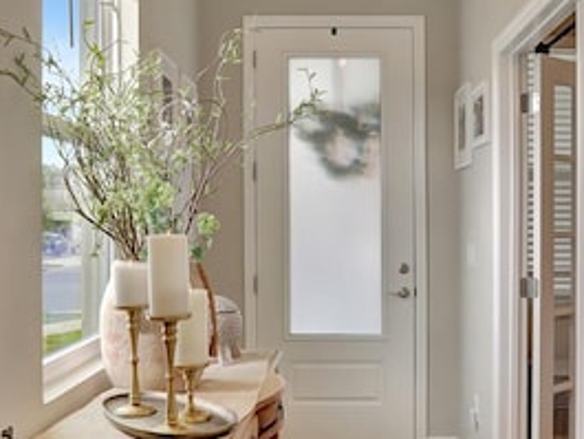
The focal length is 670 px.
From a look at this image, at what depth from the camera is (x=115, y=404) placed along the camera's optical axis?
183cm

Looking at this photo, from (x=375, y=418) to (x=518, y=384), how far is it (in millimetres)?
1177

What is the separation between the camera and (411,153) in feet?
12.1

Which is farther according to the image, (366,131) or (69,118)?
(366,131)

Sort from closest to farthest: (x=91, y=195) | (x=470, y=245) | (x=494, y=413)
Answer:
(x=91, y=195) → (x=494, y=413) → (x=470, y=245)

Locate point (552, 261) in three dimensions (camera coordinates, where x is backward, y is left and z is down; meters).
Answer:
(-2.71, -1.09, 0.17)

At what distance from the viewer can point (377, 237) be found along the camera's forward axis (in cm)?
372

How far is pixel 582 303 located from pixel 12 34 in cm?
177

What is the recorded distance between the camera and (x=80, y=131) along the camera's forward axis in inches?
69.4

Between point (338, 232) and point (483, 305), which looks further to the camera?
point (338, 232)

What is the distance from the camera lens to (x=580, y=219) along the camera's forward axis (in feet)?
6.75

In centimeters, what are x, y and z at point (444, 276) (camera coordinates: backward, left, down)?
(-368, -86, 32)

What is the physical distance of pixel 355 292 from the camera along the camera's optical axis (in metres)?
3.75

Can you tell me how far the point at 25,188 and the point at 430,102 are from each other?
8.26 ft

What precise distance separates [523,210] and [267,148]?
153 centimetres

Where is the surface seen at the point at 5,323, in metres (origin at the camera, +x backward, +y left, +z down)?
(-1.57, 0.63, 0.23)

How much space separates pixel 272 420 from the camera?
2.33 meters

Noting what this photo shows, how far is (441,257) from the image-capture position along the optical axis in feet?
12.1

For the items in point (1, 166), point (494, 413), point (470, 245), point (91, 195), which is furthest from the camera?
point (470, 245)

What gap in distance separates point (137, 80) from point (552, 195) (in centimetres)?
168

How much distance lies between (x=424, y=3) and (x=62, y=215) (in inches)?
97.0

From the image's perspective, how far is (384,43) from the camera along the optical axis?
3.69 metres
